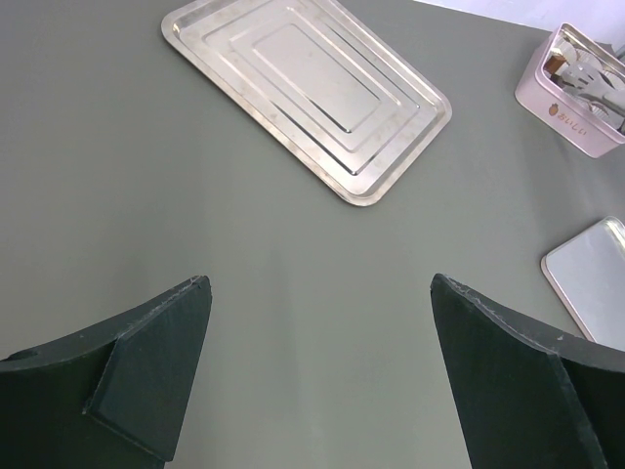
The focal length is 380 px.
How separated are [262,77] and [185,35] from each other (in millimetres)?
108

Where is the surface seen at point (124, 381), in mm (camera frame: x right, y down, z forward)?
(-45, 34, 87)

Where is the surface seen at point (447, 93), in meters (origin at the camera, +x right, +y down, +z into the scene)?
(0.200, -0.218, 0.583)

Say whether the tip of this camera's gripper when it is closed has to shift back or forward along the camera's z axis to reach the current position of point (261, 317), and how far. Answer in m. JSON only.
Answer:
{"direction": "forward", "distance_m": 0.224}

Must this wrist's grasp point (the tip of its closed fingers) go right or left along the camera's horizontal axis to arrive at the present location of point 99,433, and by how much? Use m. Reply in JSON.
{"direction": "left", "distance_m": 0.046}

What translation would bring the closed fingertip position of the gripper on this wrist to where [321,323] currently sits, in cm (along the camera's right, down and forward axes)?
(0.3, 7.1, 24.0)

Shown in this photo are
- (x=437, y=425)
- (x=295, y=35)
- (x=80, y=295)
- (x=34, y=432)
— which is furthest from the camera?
(x=295, y=35)

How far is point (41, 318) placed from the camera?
1.047 feet

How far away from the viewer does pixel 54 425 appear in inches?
2.60

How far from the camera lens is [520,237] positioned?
1.692 ft

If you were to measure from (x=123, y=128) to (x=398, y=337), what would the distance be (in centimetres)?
37.0

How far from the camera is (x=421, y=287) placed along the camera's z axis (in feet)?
1.444

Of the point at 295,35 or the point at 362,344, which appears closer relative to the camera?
the point at 362,344

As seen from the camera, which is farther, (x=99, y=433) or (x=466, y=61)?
(x=466, y=61)

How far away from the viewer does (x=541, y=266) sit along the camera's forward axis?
1.662 feet

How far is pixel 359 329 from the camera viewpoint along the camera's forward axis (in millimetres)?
399

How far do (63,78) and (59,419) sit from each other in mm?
455

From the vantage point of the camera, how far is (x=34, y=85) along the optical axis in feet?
1.290

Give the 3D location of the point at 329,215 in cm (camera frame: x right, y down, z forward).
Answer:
(1.4, -2.3, 44.0)

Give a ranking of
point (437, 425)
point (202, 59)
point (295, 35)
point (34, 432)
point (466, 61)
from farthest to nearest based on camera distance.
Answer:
point (466, 61) > point (295, 35) > point (202, 59) > point (437, 425) > point (34, 432)

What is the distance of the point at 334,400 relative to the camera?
36.5 centimetres

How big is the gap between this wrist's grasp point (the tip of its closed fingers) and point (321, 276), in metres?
0.261

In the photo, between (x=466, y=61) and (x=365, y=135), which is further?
(x=466, y=61)

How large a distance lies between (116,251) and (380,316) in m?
0.272

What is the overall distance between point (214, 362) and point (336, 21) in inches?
19.91

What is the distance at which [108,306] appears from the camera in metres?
0.338

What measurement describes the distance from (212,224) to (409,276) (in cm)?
22.8
